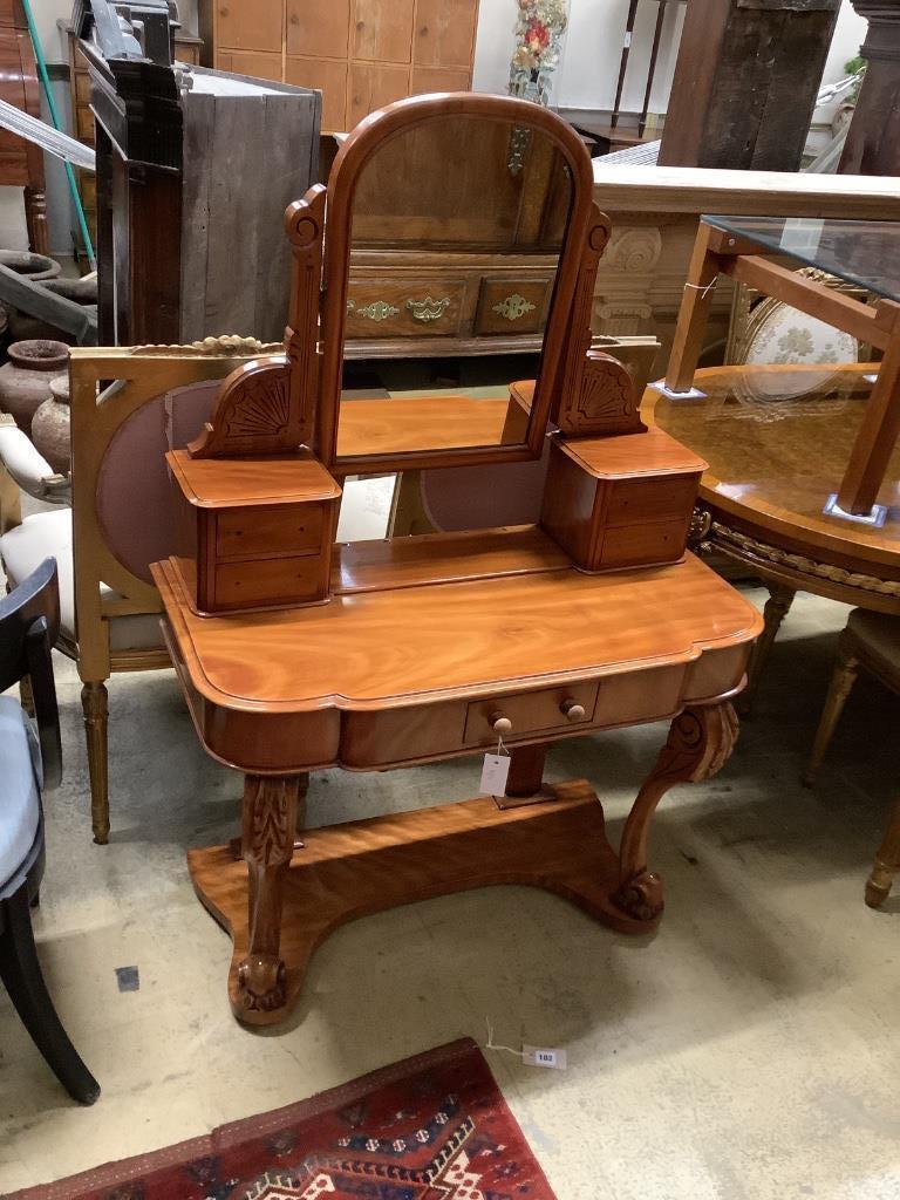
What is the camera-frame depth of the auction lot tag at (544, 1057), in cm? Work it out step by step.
Edges: (521, 1055), (566, 1060)
Physical size across the line of sight ≈ 8.5 cm
Apparent size = √((566 − 521)² + (1060 − 1055)²) = 45 px
Focal length ≈ 1030 px
Depth = focal length × physical size / apparent size = 1030 × 8.5 / 45 = 194.6 cm
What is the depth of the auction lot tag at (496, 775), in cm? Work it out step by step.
Edges: (498, 752), (491, 797)
Physical size across the line of sight ≈ 7.3 cm
Apparent size = √((498 − 491)² + (797 − 752)²) = 46 px
Depth = focal length × physical size / apparent size = 1030 × 7.3 / 46 = 163.5 cm
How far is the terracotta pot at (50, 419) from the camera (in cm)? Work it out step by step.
Edges: (63, 374), (65, 476)
Physical size across the line of sight ≈ 34.8 cm
Apparent size = √((65 − 63)² + (476 − 374)²) = 102 px
Depth = focal length × physical size / apparent size = 1030 × 34.8 / 102 = 351.4 cm
